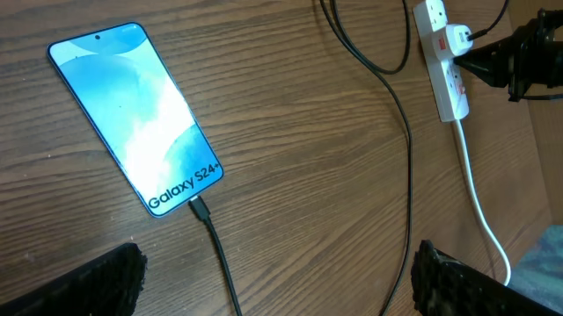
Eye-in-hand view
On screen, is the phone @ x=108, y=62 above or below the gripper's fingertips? above
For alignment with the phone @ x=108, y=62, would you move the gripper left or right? left
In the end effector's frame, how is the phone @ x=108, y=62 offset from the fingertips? left by 0.141 m; up by 0.041 m; forward by 0.172 m
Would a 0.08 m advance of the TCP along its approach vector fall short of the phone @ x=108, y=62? yes
